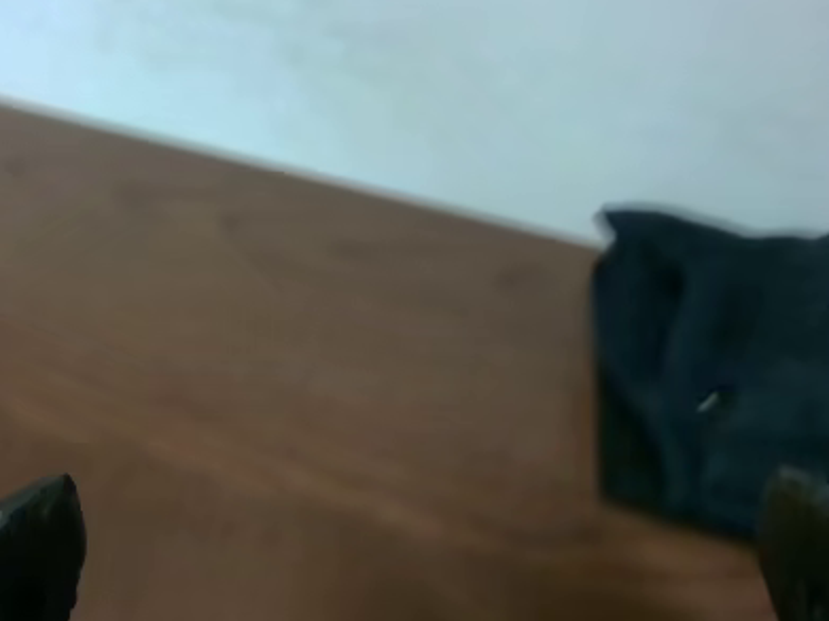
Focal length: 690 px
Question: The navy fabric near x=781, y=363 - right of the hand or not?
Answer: Yes.

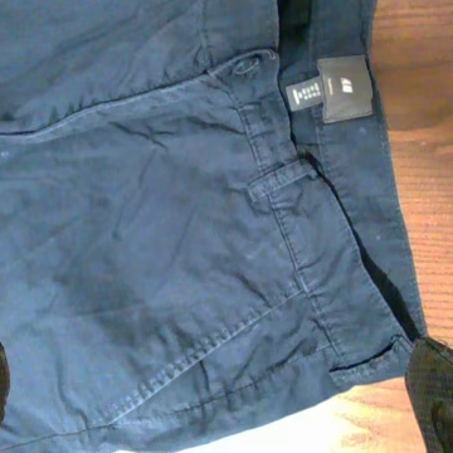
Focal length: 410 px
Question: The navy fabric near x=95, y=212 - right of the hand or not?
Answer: No.

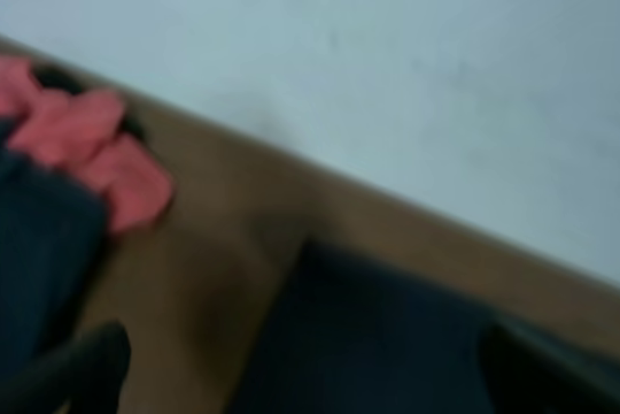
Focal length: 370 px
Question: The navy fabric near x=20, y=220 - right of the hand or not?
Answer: No.

